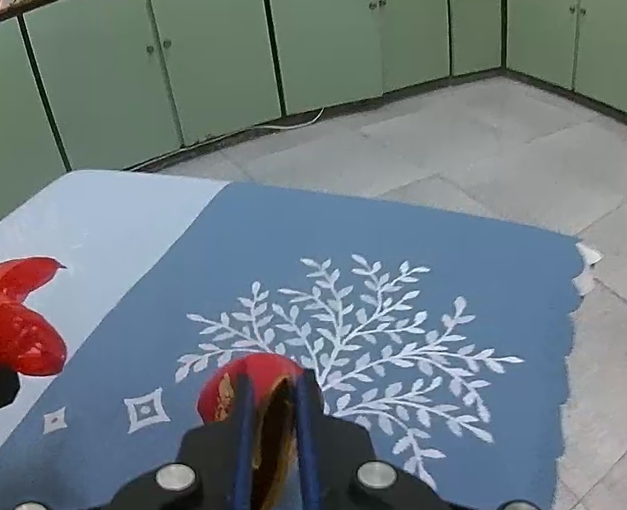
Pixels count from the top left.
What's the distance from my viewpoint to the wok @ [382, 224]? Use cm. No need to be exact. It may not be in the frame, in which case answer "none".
none
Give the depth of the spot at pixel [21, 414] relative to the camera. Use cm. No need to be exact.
25
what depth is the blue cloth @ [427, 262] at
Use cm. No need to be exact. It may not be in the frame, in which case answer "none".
34
